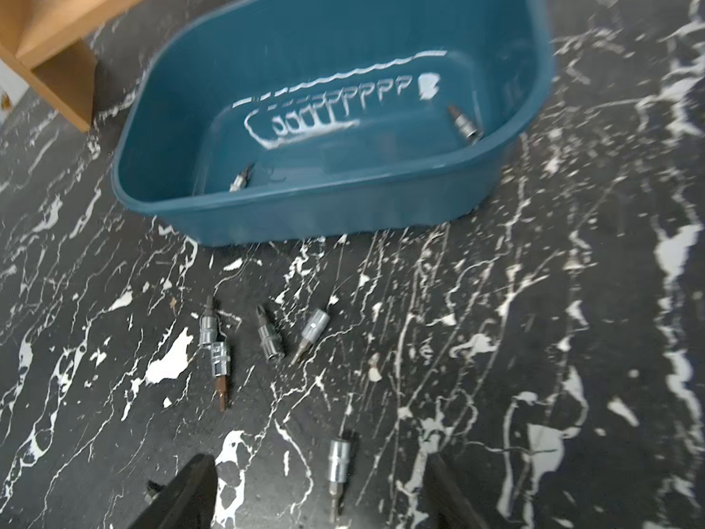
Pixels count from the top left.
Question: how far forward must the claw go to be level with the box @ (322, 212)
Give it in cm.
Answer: 11.3 cm

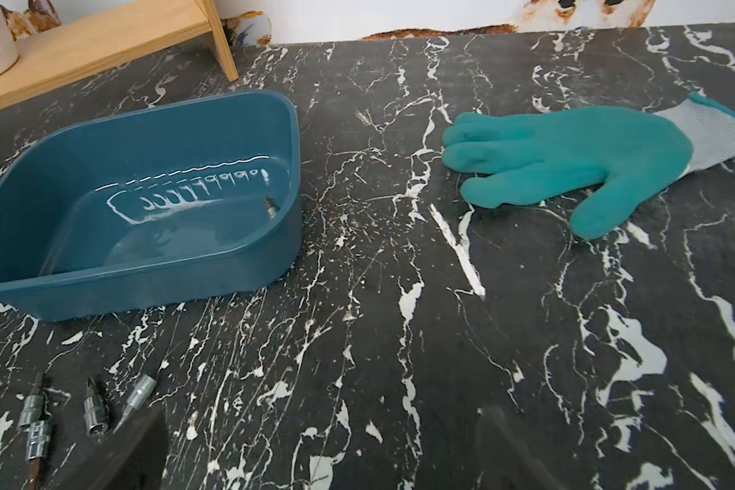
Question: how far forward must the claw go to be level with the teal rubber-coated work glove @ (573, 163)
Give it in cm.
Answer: 20.5 cm

